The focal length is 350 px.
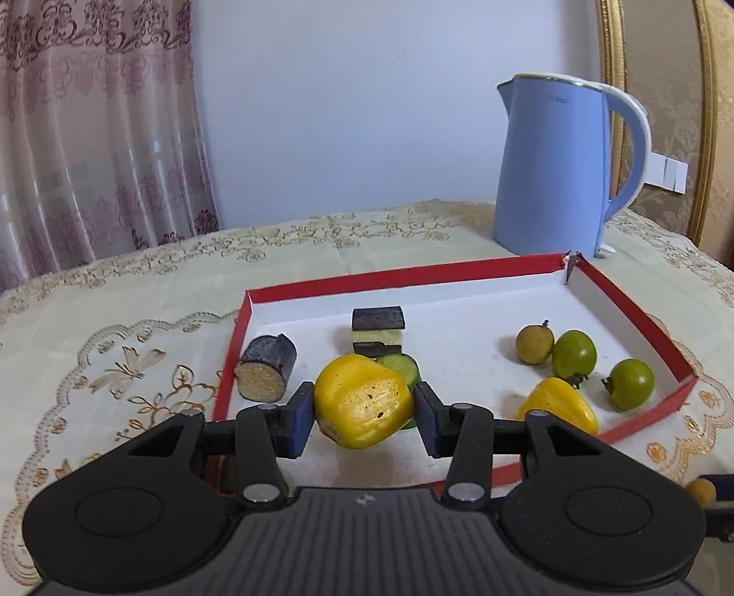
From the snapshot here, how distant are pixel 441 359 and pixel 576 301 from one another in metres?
0.165

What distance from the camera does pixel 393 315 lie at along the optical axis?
0.235 m

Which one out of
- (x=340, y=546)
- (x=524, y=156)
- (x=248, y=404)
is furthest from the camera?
(x=524, y=156)

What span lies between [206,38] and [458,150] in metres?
0.925

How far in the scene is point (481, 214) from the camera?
1.737ft

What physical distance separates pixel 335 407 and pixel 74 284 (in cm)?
50.4

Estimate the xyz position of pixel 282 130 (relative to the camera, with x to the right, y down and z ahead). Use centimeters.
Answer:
(-26.7, -53.4, 99.9)

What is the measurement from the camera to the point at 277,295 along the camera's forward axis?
0.938ft

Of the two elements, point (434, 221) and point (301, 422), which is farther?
point (434, 221)

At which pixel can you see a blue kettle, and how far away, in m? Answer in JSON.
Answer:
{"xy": [554, 169], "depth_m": 0.338}

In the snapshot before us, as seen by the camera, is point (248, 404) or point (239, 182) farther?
point (239, 182)

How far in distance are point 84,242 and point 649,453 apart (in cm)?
107.1

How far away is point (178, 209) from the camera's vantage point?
104.7 centimetres

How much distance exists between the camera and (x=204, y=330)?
0.290 m

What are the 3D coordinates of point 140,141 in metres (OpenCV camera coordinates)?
(-0.698, -0.490, 0.836)

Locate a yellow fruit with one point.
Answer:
(557,411)

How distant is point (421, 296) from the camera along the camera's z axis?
11.92 inches

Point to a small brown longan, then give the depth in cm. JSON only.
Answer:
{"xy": [534, 344], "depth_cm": 22.4}

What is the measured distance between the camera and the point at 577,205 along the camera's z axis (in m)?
0.348

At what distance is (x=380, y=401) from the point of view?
0.427ft
